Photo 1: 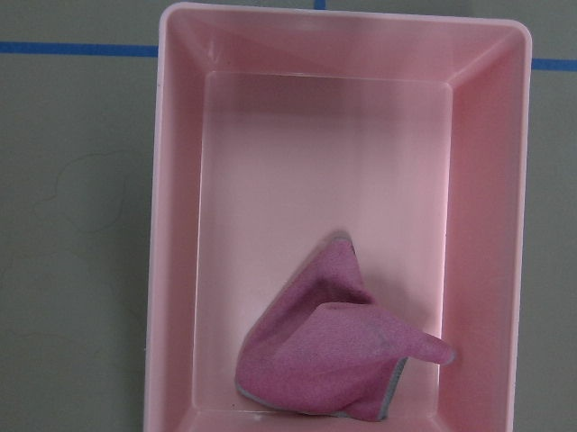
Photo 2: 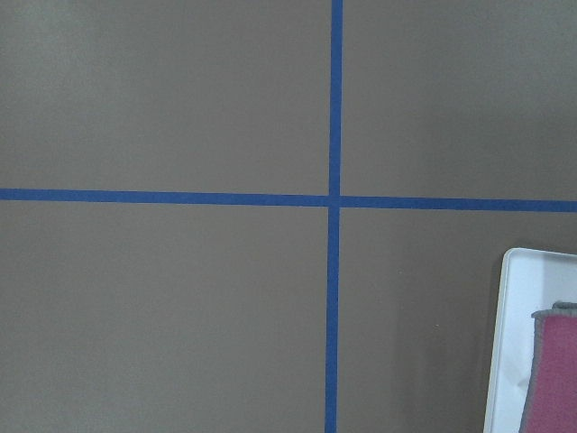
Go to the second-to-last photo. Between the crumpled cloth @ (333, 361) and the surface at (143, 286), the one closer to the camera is the crumpled cloth @ (333, 361).
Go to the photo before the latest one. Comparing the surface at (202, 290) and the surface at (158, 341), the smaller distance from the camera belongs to the surface at (158, 341).
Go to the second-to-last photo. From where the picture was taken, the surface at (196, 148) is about 357 mm away.
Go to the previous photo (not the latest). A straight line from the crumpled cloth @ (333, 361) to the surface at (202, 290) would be 132 mm long.
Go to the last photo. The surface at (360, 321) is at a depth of 363 mm.
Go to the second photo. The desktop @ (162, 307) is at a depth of 362 mm.
